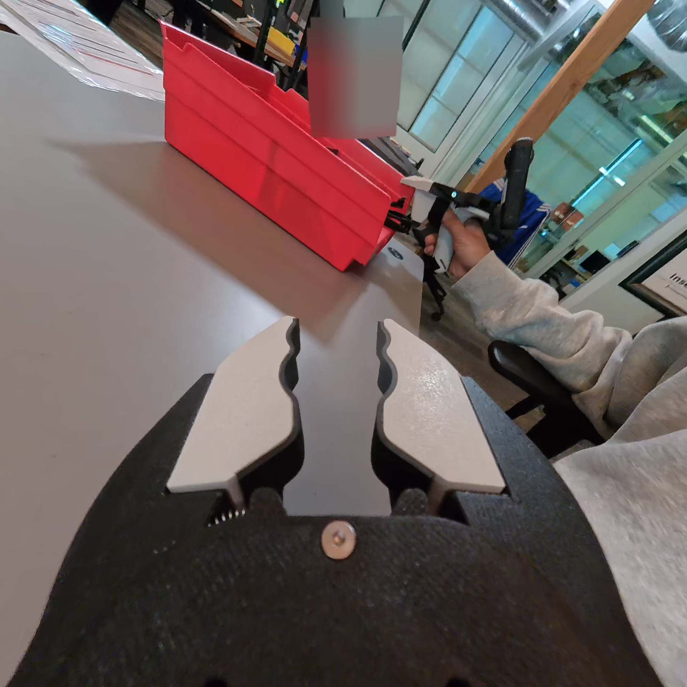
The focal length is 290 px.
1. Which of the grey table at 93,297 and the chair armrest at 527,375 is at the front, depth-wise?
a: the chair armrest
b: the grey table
b: the grey table
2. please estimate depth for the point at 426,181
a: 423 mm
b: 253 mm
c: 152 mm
a: 423 mm
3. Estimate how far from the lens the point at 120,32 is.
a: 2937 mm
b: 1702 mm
a: 2937 mm
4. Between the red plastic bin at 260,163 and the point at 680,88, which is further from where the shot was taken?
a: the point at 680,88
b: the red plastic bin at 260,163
a: the point at 680,88
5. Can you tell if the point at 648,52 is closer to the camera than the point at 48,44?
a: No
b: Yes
a: No
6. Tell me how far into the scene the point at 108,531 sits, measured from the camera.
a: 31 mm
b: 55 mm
b: 55 mm
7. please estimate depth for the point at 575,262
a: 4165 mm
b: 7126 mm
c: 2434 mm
a: 4165 mm
